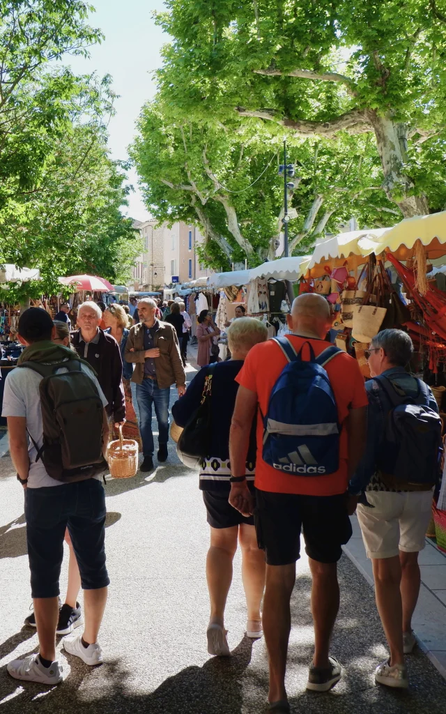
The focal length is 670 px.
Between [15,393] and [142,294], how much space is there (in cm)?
5648

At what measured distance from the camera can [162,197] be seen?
1223 inches

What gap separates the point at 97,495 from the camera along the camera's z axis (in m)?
3.32

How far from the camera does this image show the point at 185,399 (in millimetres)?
3568

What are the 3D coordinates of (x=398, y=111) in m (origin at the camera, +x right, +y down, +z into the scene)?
(2.96, -4.12, 11.36)

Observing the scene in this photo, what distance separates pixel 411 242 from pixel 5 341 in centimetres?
948

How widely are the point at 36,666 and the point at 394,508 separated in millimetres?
1890

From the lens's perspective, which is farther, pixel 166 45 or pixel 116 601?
pixel 166 45

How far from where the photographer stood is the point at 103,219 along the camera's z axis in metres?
27.8

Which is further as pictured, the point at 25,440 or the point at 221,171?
the point at 221,171

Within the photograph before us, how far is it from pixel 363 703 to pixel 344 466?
106 centimetres

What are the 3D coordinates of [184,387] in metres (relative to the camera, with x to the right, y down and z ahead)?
(-0.40, 0.31, 6.99)

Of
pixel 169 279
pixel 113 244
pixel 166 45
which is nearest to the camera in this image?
pixel 166 45

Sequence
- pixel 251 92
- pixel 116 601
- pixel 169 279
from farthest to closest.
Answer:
pixel 169 279, pixel 251 92, pixel 116 601

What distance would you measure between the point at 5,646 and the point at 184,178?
2670cm

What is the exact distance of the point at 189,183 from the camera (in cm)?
2945

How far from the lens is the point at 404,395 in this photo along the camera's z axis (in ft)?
11.3

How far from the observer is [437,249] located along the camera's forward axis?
588cm

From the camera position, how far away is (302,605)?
4.13 metres

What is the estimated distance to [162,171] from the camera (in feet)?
93.4

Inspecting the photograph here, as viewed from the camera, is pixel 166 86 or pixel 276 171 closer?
pixel 166 86

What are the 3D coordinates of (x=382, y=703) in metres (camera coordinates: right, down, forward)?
(0.72, 1.56, 3.04)

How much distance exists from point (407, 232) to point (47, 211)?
827 centimetres
